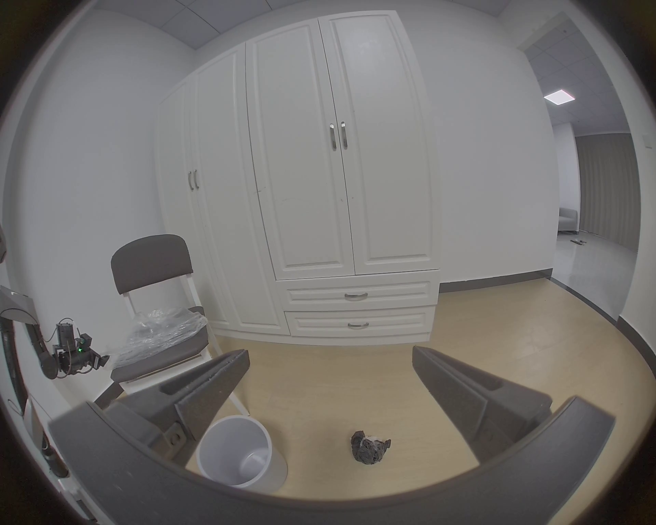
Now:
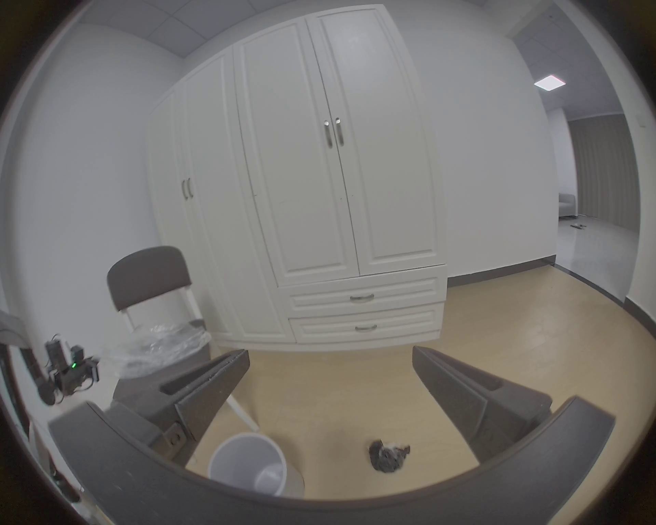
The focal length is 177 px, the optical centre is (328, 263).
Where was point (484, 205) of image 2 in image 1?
[483, 214]
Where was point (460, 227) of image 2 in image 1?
[457, 233]
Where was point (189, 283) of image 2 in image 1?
[190, 271]
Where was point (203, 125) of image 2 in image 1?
[213, 119]
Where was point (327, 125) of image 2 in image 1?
[332, 128]
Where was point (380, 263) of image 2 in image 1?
[375, 263]
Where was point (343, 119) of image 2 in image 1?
[348, 123]
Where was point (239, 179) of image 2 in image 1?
[245, 174]
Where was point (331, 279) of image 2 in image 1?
[328, 276]
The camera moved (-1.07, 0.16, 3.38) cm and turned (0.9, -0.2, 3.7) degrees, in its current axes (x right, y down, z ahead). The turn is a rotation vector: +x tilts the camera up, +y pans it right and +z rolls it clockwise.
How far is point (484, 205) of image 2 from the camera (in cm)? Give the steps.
In image 1: (483, 214)
Lens distortion: too large to triangulate
Depth by eye: about 102.7 cm
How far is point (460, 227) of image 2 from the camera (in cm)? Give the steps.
In image 1: (457, 233)
Lens distortion: too large to triangulate
Depth by eye: about 112.2 cm
